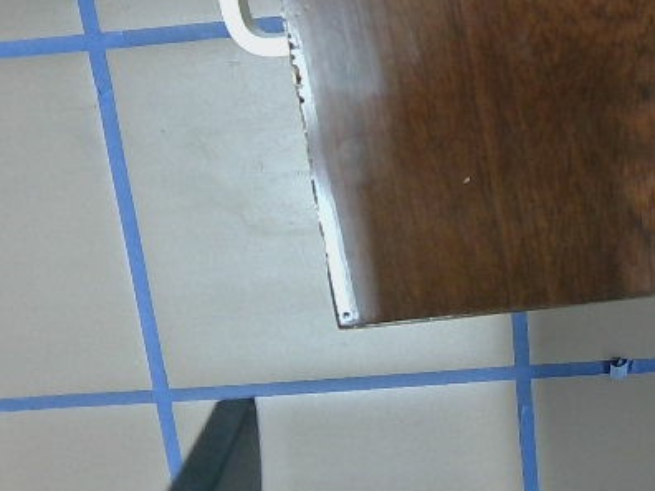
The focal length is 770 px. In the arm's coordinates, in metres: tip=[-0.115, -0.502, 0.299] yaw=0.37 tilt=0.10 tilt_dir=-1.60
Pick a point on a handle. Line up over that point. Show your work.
Handle: pixel (245, 32)
Going straight down, the gripper lands at: (477, 248)
Offset right in the picture ≈ -0.086 m
Offset up in the picture ≈ 0.071 m
Picture right, in the arm's axes = (cos(yaw), sin(yaw)) = (cos(0.37), sin(0.37)) = (0.932, 0.362)
Picture up, in the arm's axes = (-sin(yaw), cos(yaw)) = (-0.362, 0.932)
Move = offset right * picture right + offset up * picture up = -0.086 * (0.932, 0.362) + 0.071 * (-0.362, 0.932) = (-0.106, 0.035) m
New position = tip + move = (-0.115, -0.502) + (-0.106, 0.035) = (-0.221, -0.467) m
Length of the move = sqrt((-0.106)^2 + 0.035^2) = 0.112 m
Lined up before the move (within 0.02 m)? 0.112 >= 0.02, so no
